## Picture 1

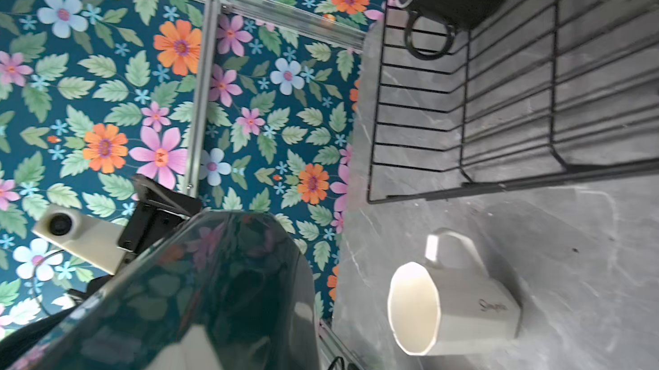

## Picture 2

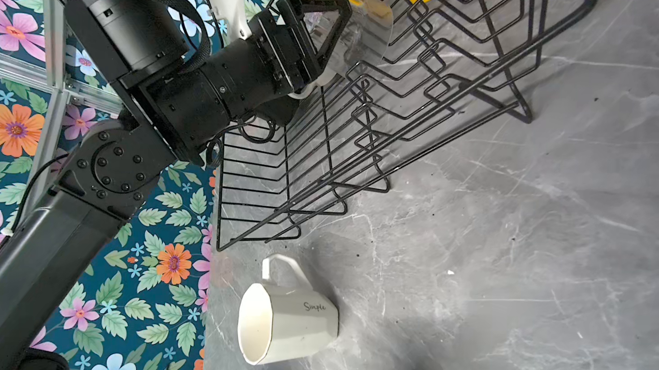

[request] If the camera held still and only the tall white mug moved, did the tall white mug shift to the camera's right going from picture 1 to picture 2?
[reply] no
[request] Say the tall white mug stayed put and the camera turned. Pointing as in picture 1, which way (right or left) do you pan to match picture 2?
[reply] right
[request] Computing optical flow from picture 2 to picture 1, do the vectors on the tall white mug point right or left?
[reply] right
